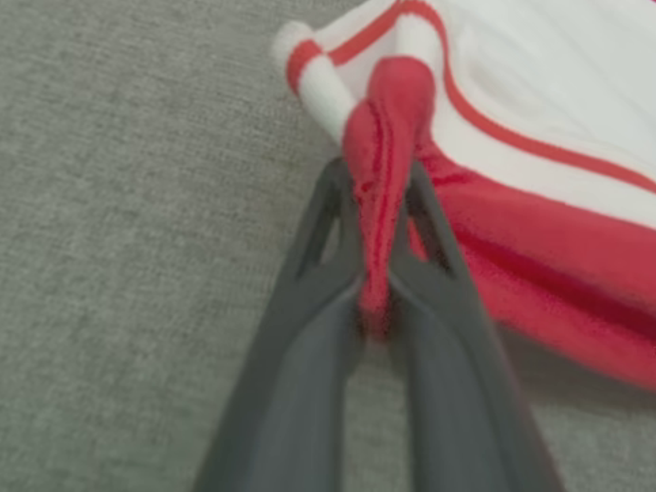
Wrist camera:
**Not the pixel distance, the real one: how far is point column 151, row 277 from point column 72, row 116? Answer in a sentence.**
That's roughly 43mm.

**Between point column 21, row 322 and point column 72, row 116, which is further from where the shot was taken? Tell me briefly.**
Point column 72, row 116, I'd say.

**How far back from the lens is point column 151, row 277? Tell me briefly.**
Looks like 134mm.

**How far away does point column 34, row 208 sit from the point where this was shot? Tell me briefly.**
Depth: 137mm.

**What's the z-distance of point column 185, row 176 from the camera? Answer in a sentence.**
That's 146mm.

**Is the gap between the camera and point column 546, row 381 smaller than 240mm?**
yes

**Tell me the distance from the viewpoint to point column 562, row 339. Tell me briefly.**
125mm from the camera.

**Checking: how far is point column 21, row 322 from point column 185, row 176? Tell me briefly.**
Roughly 42mm in a straight line.

